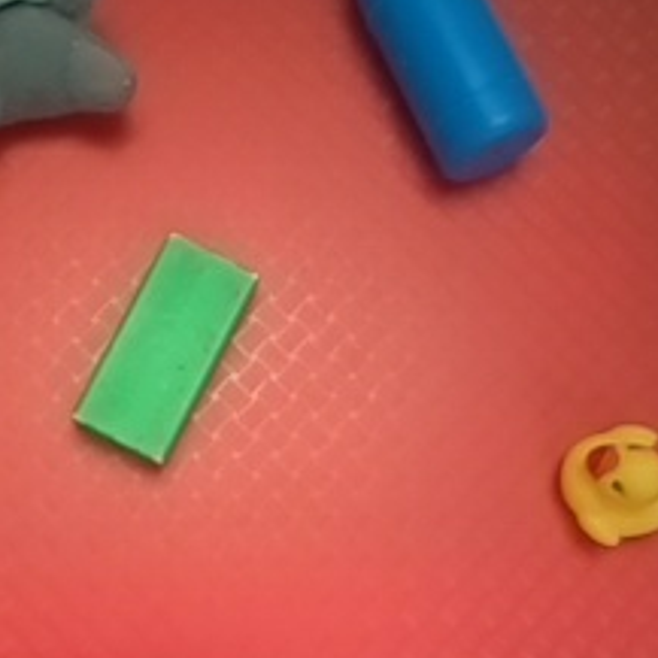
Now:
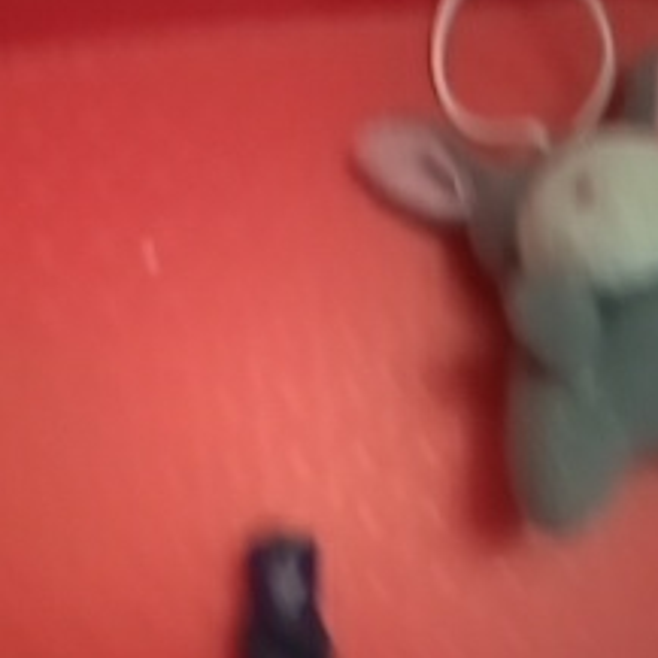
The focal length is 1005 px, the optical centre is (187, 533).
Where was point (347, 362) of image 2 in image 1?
out of view
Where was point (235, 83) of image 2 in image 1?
out of view
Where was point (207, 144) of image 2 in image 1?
out of view
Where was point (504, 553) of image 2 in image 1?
out of view
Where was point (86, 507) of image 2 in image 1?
out of view
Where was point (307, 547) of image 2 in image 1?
out of view
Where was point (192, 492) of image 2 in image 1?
out of view
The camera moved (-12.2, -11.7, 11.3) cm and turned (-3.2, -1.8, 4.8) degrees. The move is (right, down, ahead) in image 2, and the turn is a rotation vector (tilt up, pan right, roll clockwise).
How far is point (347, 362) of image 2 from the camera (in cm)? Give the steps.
In image 1: out of view, so can't triangulate
Depth ≈ 17.8 cm
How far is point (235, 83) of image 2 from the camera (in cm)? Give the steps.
In image 1: out of view, so can't triangulate
Depth ≈ 18.1 cm
